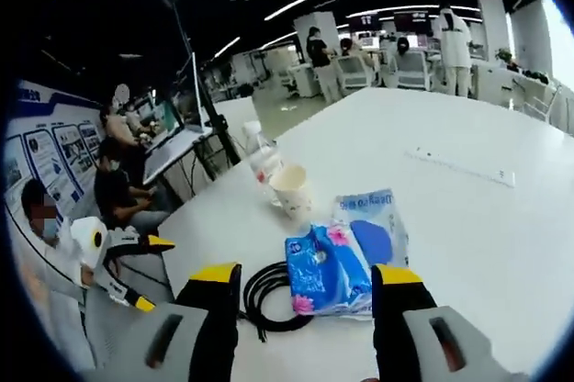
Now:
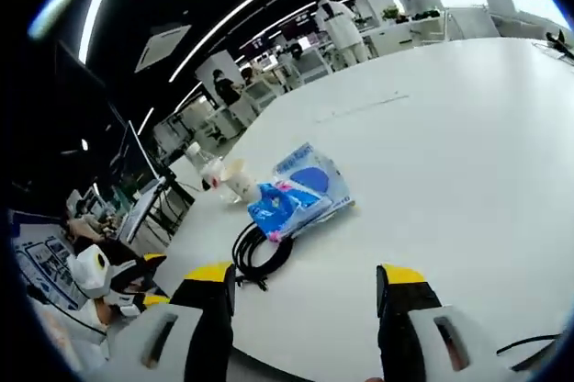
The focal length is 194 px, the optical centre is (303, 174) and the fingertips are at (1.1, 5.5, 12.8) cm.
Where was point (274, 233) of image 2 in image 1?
[301, 299]
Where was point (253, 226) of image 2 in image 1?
[281, 267]
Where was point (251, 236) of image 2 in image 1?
[275, 274]
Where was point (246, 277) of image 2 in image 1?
[248, 317]
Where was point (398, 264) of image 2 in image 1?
out of view
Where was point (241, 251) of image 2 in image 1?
[256, 287]
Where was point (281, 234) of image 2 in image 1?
[310, 309]
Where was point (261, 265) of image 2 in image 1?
[271, 320]
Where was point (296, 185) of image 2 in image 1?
[352, 243]
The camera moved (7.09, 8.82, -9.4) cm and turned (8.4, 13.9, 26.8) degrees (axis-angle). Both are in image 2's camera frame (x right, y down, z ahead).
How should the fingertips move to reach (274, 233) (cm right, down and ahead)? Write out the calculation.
Match in image 1: (301, 299)
Lens distortion: too large to triangulate
Estimated depth ≈ 27.4 cm
Right of the camera ≈ -4.3 cm
Down from the camera ≈ 8.7 cm
Offset = (right, down, depth) - fingertips = (-4.3, 8.7, 27.4) - (1.1, 5.5, 12.8) = (-5.4, 3.2, 14.6) cm
Is that point where the fingertips would close? no
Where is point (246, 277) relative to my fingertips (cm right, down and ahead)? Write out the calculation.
Match in image 1: (248, 317)
Lens distortion: too large to triangulate
Estimated depth ≈ 25.2 cm
Right of the camera ≈ -8.5 cm
Down from the camera ≈ 15.5 cm
Offset = (right, down, depth) - fingertips = (-8.5, 15.5, 25.2) - (1.1, 5.5, 12.8) = (-9.6, 10.0, 12.4) cm
Is that point where the fingertips would close? no
